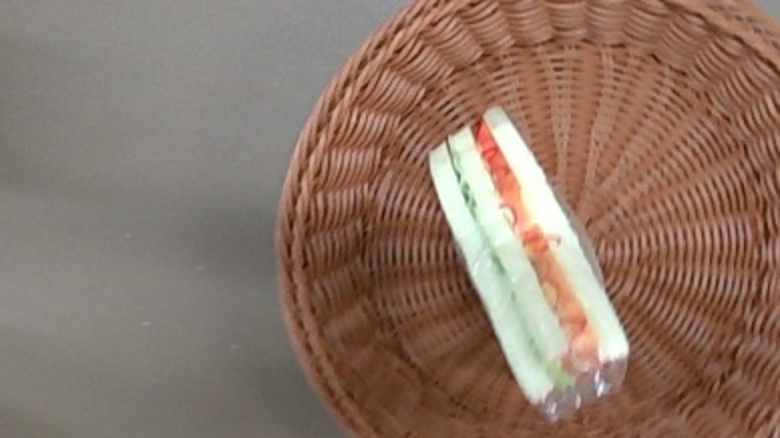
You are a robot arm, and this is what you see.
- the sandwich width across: 5.3 centimetres
